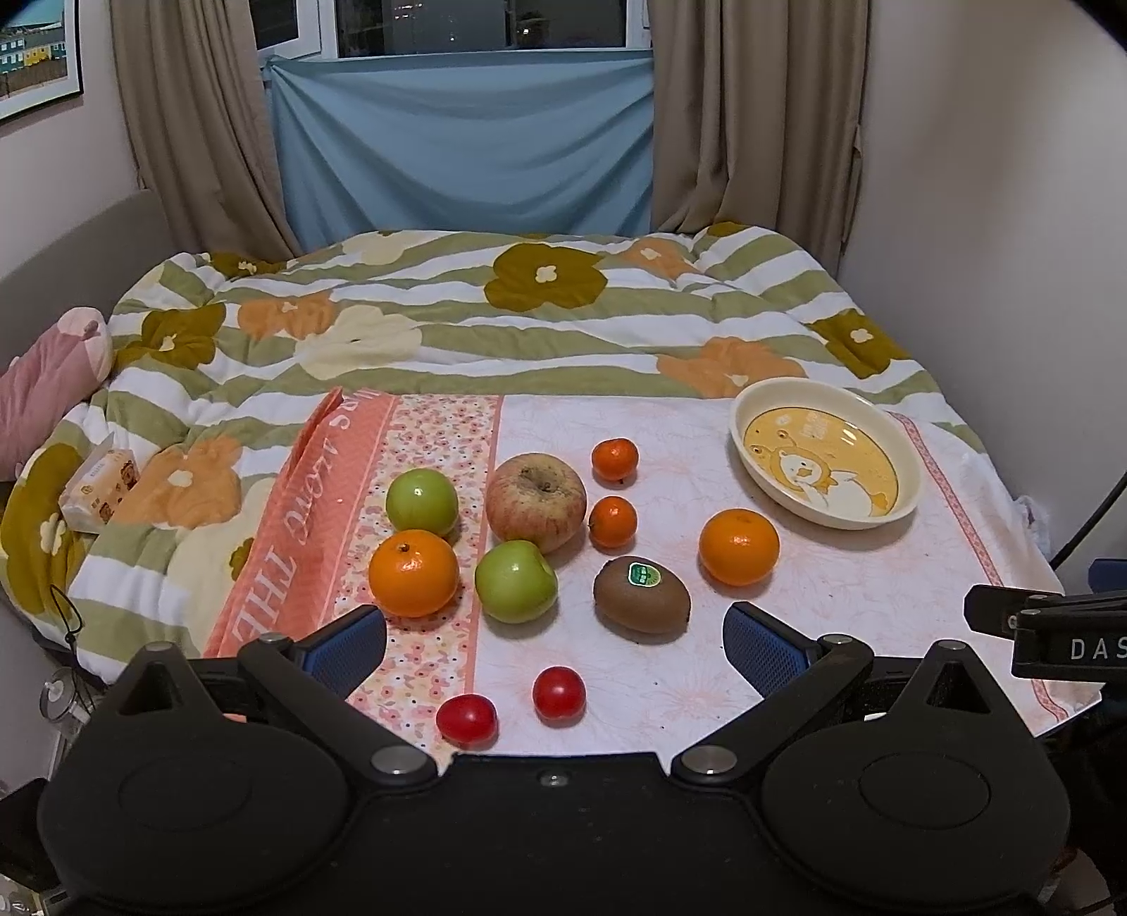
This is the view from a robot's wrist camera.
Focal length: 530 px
Input: To put the pink floral cloth at pixel [857, 593] where the red apple is, should it go right or left in the photo?
Output: Left.
Input: Horizontal position check: is the kiwi right or left of the pink floral cloth at pixel [857, 593] in the image?
Output: Left.
Input: Is the kiwi too wide for the fingers, given they open to 3cm?
Output: Yes.
